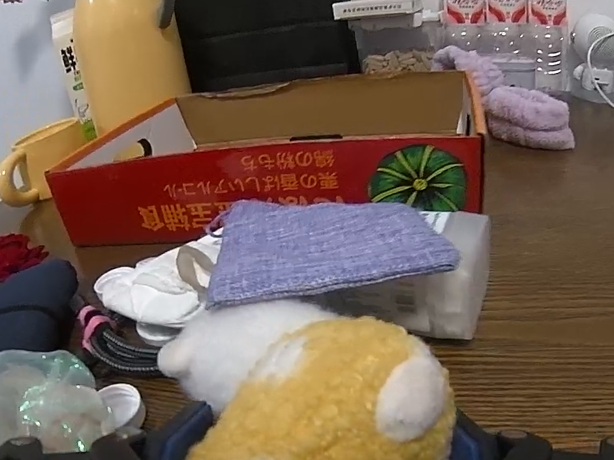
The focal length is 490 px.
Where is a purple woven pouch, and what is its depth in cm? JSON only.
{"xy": [279, 250], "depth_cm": 21.3}
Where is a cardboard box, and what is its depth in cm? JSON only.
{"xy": [297, 165], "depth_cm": 29.5}
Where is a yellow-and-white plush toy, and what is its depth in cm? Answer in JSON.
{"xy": [329, 438], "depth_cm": 10.4}
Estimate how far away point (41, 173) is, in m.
0.504
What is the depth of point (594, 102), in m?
0.593
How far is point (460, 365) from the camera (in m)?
0.216
